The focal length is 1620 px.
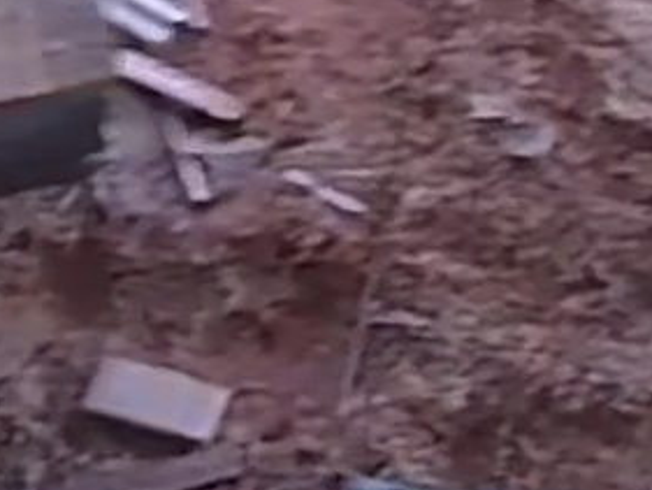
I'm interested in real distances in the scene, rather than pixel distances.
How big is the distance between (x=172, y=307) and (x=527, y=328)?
1.211 feet

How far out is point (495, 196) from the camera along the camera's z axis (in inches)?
60.17

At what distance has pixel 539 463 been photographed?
4.986 feet

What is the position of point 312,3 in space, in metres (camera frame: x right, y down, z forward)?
(-0.014, -0.242, 1.658)

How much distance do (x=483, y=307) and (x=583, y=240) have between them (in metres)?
0.111

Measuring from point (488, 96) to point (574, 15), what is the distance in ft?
0.361

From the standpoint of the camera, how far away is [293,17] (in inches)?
65.51

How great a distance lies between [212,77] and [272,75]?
0.222ft

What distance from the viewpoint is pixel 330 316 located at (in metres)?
1.593

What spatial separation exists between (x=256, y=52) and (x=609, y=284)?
437 millimetres

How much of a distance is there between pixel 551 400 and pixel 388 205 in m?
0.245

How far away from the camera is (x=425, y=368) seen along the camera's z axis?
1547 millimetres

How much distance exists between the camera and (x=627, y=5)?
60.71 inches

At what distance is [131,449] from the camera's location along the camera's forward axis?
1.587 m

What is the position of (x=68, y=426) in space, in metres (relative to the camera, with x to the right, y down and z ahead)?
(-0.256, 0.179, 1.595)

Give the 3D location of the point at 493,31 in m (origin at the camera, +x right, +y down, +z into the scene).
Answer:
(0.158, -0.202, 1.562)

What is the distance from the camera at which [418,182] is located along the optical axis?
5.103 ft

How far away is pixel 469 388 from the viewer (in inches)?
59.88
